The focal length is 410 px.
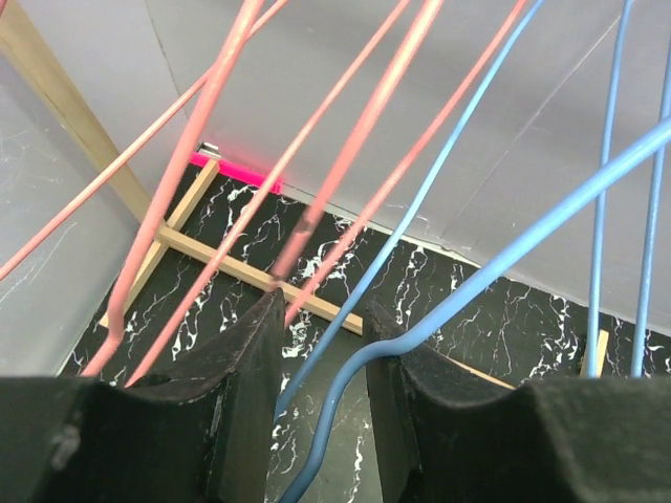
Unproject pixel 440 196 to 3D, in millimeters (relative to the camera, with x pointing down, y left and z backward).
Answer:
(-73, -143, -521)

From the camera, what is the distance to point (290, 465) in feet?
1.587

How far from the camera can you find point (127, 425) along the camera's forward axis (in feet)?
0.142

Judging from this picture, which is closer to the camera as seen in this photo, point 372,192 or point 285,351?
point 285,351

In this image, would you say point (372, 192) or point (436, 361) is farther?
point (372, 192)

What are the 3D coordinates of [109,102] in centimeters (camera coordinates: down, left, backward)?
(-16.4, 23.6, -43.9)

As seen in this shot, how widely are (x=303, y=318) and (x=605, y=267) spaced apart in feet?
1.274

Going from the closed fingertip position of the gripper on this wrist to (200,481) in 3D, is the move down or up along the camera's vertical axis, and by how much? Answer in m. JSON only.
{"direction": "down", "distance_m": 0.017}

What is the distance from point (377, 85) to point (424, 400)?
0.398 metres

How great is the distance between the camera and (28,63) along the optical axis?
0.882ft

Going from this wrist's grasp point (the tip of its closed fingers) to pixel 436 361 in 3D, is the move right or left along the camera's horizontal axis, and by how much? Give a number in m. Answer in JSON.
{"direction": "right", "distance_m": 0.025}

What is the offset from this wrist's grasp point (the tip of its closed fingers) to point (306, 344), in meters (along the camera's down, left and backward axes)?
(0.098, 0.026, -0.388)

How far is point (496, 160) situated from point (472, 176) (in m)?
0.038

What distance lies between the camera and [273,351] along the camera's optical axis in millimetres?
125

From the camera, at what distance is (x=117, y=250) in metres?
0.554

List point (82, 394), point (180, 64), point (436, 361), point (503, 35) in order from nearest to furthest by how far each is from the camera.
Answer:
1. point (82, 394)
2. point (436, 361)
3. point (503, 35)
4. point (180, 64)

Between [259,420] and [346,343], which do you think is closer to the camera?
[259,420]

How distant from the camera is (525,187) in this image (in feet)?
1.481

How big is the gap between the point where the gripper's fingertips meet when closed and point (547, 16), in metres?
0.295

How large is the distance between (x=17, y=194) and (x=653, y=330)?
2.601ft

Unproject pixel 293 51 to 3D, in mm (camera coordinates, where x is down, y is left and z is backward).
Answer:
(-205, 35, -415)

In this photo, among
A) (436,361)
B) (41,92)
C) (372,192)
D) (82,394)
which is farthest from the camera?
(372,192)

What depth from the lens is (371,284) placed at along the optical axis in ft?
1.877

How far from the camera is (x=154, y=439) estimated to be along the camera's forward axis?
0.049 meters

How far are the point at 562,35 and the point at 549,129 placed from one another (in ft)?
0.306

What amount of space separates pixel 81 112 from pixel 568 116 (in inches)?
16.20

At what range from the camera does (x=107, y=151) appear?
367 mm
